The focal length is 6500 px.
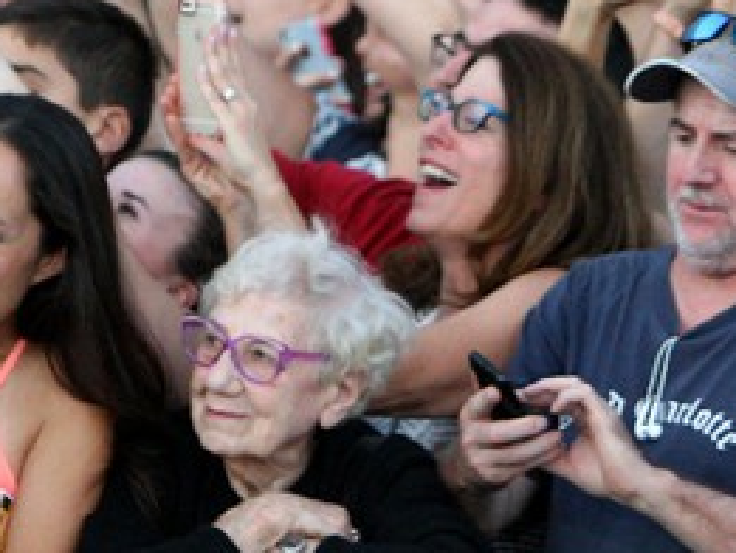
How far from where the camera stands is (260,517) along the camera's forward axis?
9.88m

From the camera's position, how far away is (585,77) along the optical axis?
1156 cm

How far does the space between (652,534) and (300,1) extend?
19.8ft

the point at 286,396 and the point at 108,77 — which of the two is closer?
the point at 286,396

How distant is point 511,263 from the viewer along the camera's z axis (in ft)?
37.1

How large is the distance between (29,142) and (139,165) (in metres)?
1.88

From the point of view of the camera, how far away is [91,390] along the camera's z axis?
10.4m

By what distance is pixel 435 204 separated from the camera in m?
11.5

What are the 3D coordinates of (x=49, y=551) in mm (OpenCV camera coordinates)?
(-494, 426, 10088)

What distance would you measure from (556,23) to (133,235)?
1.55 metres

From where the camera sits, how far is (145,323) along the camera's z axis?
1103 cm

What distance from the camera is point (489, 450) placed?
978cm

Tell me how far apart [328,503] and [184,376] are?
89 cm

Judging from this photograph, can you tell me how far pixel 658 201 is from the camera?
12170 millimetres

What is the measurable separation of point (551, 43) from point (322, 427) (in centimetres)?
154

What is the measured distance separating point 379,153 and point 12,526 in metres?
4.58

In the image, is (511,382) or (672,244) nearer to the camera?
(511,382)

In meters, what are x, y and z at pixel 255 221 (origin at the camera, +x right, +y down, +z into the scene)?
(-0.20, -0.10, 11.55)

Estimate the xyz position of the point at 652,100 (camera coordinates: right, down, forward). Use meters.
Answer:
(0.48, -0.30, 10.96)

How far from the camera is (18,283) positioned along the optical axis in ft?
34.4
